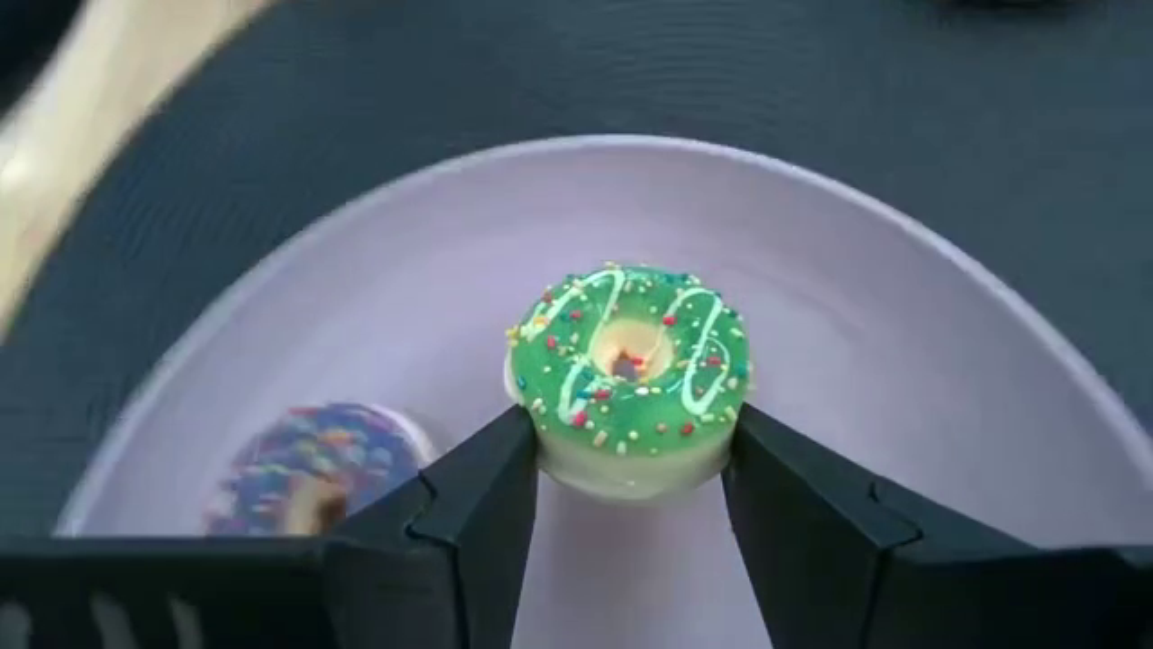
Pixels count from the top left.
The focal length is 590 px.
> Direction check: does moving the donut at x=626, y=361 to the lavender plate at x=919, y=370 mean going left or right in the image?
right
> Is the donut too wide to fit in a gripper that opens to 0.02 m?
Yes.
